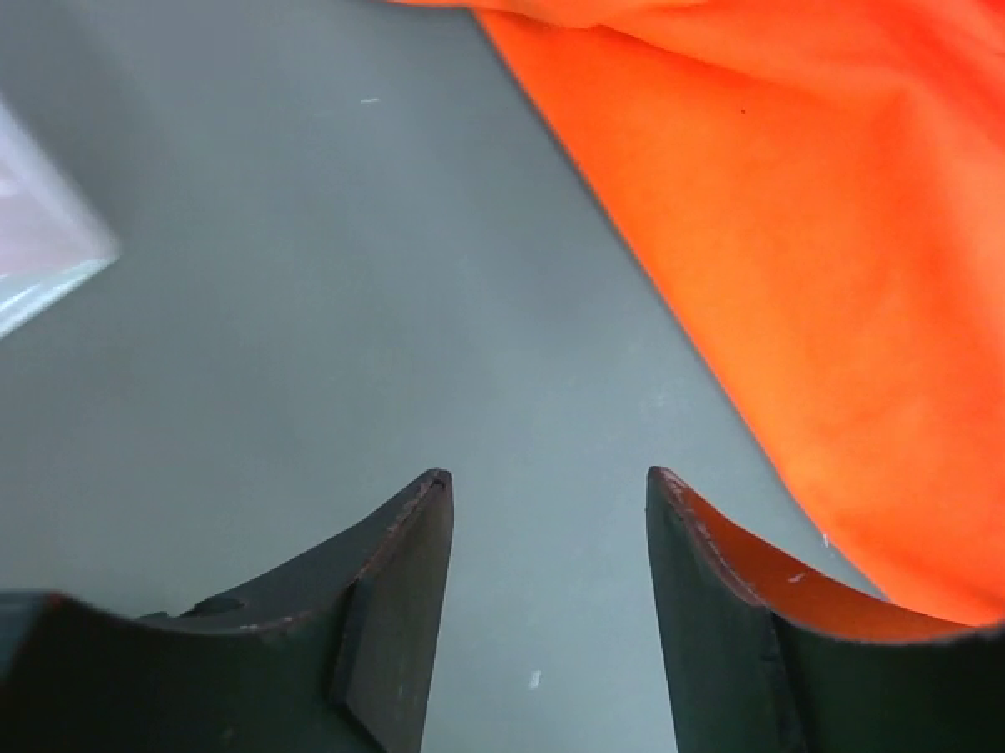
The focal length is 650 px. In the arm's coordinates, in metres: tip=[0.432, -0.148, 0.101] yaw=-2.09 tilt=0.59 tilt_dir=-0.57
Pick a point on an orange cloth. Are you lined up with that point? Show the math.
Orange cloth: pixel (832, 176)
Where the gripper would land: (543, 395)
Offset right in the image: about 0.089 m
Offset up in the image: about 0.070 m
Image right, in the arm's axes = (cos(yaw), sin(yaw)) = (cos(-2.09), sin(-2.09)) = (-0.496, -0.868)
Image up, in the arm's axes = (-sin(yaw), cos(yaw)) = (0.868, -0.496)
Move = offset right * image right + offset up * image up = 0.089 * (-0.496, -0.868) + 0.070 * (0.868, -0.496) = (0.017, -0.112) m
Goal = tip + move = (0.432, -0.148) + (0.017, -0.112) = (0.449, -0.260) m
Length of the move = sqrt(0.017^2 + (-0.112)^2) = 0.113 m
Lined up (within 0.02 m)? 0.113 >= 0.02, so no
